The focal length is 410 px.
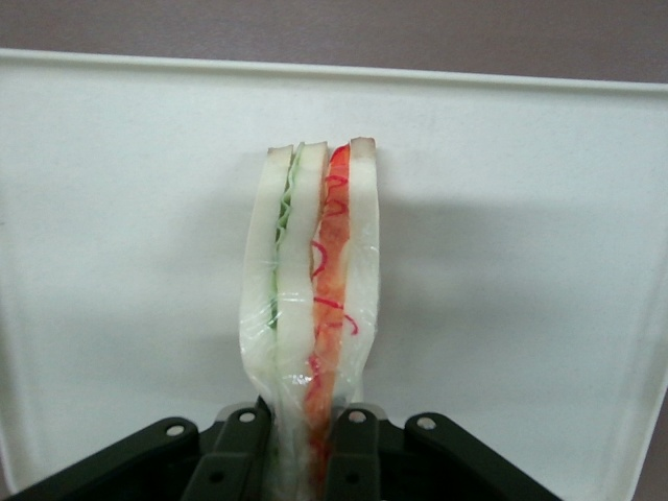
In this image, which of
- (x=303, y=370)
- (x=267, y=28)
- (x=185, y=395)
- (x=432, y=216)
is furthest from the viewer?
(x=185, y=395)

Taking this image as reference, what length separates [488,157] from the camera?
0.653 feet

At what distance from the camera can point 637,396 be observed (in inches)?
9.40

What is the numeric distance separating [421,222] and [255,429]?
0.133 meters

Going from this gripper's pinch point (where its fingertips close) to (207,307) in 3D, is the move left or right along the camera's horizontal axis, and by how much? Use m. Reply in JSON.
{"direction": "left", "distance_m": 0.058}

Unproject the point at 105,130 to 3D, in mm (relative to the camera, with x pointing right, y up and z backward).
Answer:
(-111, 60, -193)

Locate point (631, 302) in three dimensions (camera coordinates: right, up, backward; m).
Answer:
(0.163, -0.025, -0.222)

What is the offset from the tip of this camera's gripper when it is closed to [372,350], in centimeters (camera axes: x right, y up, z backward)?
(3.2, 0.0, -6.4)

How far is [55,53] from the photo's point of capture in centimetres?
18.5

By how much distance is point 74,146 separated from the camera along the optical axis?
0.638 feet

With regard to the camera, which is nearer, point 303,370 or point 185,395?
point 303,370

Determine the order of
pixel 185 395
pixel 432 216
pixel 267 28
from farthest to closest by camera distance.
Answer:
pixel 185 395, pixel 432 216, pixel 267 28

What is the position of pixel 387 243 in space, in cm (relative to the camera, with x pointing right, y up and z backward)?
(2.6, 0.6, -21.0)

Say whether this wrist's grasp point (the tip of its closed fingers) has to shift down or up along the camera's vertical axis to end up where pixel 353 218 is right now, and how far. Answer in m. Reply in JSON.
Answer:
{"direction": "up", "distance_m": 0.066}

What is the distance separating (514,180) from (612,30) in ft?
0.254

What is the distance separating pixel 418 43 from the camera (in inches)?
7.30

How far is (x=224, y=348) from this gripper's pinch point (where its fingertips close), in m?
0.081

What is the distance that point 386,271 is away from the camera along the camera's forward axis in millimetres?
215

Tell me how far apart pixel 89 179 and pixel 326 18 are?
138 mm

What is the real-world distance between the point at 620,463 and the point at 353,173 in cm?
25.2

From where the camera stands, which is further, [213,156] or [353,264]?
[213,156]

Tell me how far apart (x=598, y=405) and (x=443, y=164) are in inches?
6.87

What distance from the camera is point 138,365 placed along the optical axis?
0.751 ft

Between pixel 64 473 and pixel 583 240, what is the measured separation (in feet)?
0.768

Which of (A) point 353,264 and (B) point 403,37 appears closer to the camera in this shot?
(A) point 353,264

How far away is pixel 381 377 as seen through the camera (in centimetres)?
23.3

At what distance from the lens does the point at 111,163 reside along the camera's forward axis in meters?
0.197
